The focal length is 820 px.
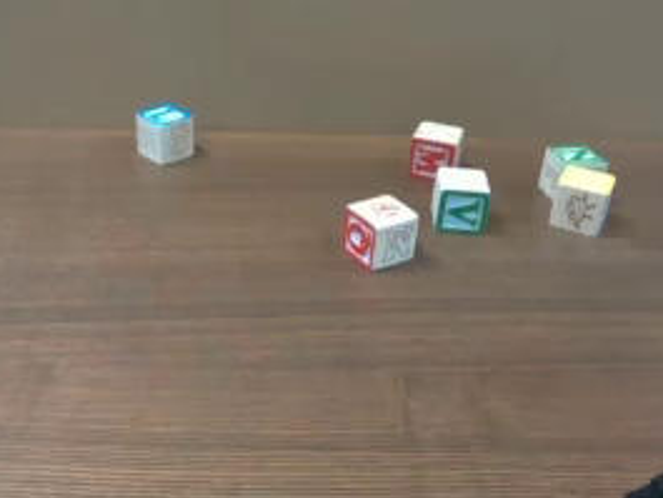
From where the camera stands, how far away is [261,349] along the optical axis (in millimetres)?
396

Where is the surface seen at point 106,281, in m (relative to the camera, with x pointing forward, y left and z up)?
(0.434, 0.124, -0.018)

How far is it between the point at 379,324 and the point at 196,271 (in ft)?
0.348

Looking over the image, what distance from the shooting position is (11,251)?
1.482ft

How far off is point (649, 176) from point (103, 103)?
0.401 m

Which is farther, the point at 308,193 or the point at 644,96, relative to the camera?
the point at 644,96

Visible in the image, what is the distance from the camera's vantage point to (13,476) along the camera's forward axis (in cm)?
31.2

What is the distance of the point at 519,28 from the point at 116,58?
29.5cm

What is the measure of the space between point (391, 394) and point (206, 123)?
0.316m

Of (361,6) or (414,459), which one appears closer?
(414,459)

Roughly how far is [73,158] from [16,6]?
0.118 metres

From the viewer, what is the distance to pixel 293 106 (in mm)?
617

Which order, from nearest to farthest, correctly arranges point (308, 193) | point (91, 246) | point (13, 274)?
1. point (13, 274)
2. point (91, 246)
3. point (308, 193)

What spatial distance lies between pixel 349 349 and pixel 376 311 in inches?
1.37

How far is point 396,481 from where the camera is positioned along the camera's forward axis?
0.331m

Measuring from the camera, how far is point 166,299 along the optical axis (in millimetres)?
425

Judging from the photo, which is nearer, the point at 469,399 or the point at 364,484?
the point at 364,484

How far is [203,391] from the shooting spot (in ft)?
1.200

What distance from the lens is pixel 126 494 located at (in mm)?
311

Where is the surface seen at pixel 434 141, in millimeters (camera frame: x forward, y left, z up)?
(554, -67, 73)

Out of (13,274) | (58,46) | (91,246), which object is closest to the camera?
(13,274)

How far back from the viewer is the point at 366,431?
0.354 meters

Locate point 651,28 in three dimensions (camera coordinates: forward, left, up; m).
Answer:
(0.610, -0.231, 0.161)
